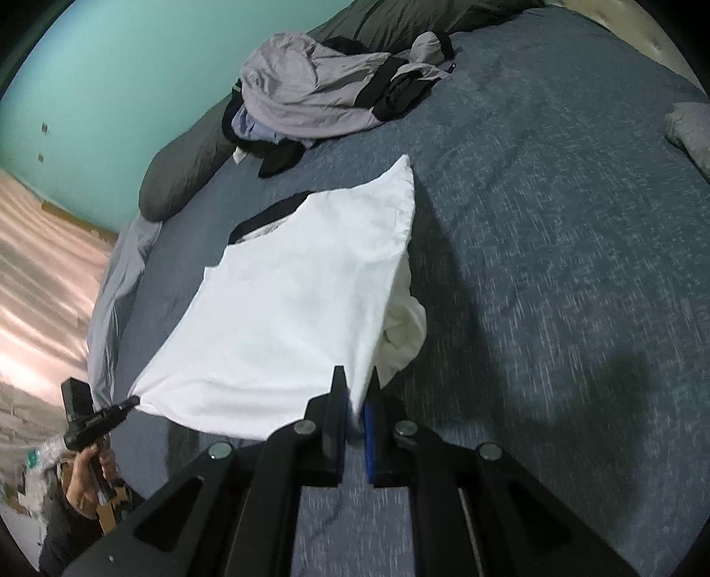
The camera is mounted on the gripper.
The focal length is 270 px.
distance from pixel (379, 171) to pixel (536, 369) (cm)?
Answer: 34.6 cm.
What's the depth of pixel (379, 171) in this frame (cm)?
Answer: 38.7 cm.
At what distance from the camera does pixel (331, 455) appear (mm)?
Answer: 71 mm.
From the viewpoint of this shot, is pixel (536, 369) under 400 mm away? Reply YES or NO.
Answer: YES.
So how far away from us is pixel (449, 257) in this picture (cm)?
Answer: 27.5 cm.
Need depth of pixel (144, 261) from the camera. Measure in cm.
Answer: 106.3 cm.
